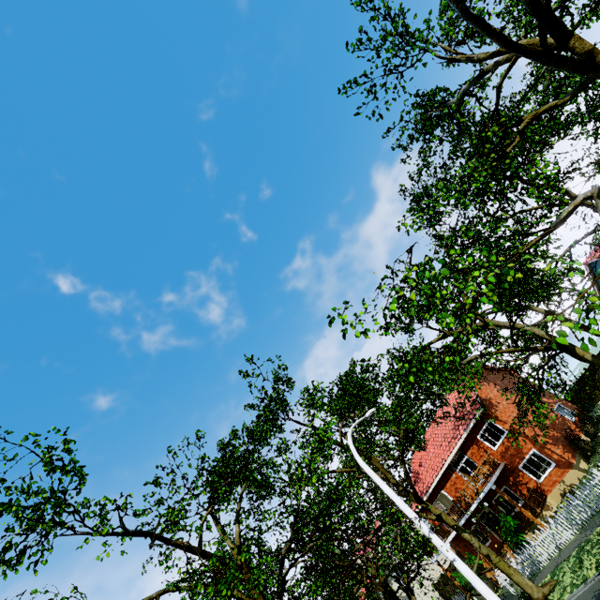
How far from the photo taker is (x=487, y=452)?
76.6 ft

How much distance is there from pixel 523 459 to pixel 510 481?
7.21 ft

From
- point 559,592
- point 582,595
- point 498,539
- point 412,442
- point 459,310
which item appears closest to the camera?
point 459,310

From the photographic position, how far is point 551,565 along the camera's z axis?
52.2 ft

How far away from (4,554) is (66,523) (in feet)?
4.18

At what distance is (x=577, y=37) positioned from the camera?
283 inches

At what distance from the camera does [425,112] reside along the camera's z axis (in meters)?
13.5

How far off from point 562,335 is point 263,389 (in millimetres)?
12340

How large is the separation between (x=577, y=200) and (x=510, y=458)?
2381 cm

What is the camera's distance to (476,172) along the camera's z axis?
854cm

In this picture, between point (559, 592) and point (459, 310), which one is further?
point (559, 592)

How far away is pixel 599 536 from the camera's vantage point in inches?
526

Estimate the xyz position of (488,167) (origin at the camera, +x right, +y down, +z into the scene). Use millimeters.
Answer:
(5047, -3544, 8016)

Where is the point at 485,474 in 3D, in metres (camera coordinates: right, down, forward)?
(13.17, 12.44, 21.34)

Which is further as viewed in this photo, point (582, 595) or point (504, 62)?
point (582, 595)

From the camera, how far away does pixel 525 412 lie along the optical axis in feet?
52.6

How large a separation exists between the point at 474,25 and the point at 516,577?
22397mm

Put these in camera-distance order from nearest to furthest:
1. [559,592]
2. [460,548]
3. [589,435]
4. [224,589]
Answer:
[224,589], [559,592], [589,435], [460,548]

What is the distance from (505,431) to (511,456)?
1.79m

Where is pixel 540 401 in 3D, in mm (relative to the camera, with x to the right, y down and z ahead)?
(12581, 5322, 15695)

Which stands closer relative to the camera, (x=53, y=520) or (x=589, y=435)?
(x=53, y=520)

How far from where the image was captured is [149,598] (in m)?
11.9

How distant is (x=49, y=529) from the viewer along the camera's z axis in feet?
26.7
